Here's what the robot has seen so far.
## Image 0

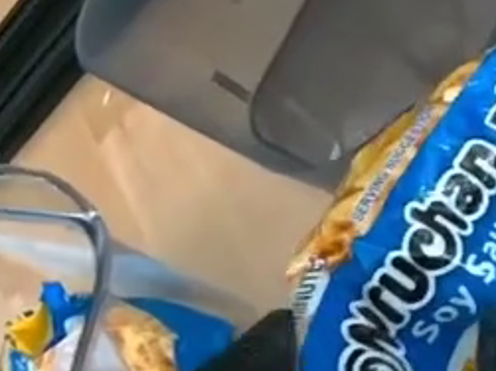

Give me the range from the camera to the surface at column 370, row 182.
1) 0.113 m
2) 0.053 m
1
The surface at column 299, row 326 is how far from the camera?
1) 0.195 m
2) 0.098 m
2
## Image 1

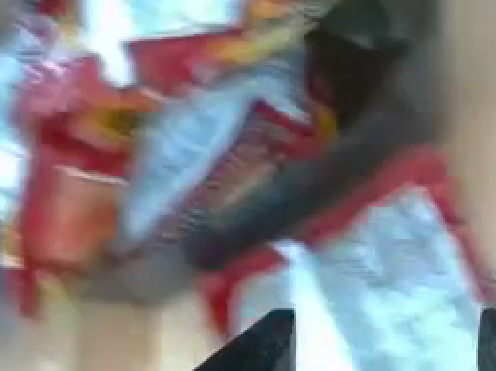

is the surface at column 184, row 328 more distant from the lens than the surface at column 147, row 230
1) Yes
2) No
1
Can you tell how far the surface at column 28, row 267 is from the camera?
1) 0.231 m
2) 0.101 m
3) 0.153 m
1
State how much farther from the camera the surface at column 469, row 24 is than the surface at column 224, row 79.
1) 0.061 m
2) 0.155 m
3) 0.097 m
1
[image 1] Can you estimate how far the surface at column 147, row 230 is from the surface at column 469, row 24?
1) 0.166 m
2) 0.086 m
1
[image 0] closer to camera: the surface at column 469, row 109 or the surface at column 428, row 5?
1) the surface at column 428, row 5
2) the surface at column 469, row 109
2
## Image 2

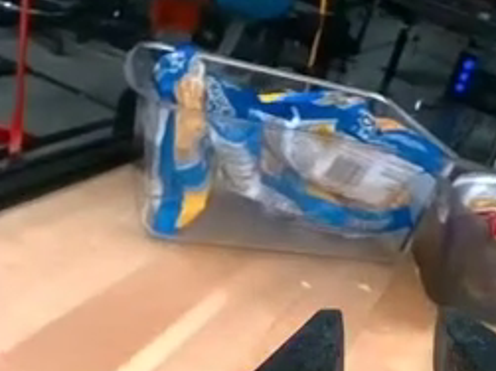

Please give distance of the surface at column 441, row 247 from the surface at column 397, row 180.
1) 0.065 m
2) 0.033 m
1
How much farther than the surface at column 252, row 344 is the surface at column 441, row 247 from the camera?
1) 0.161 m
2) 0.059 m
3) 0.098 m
3
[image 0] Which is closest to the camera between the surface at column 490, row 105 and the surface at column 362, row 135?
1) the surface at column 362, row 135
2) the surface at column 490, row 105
2
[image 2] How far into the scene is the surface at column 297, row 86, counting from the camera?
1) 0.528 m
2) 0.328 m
1
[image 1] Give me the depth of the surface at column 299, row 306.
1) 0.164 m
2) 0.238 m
2
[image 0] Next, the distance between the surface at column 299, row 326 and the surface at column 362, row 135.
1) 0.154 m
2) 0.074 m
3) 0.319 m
1
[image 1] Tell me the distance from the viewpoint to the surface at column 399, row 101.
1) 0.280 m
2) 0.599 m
1
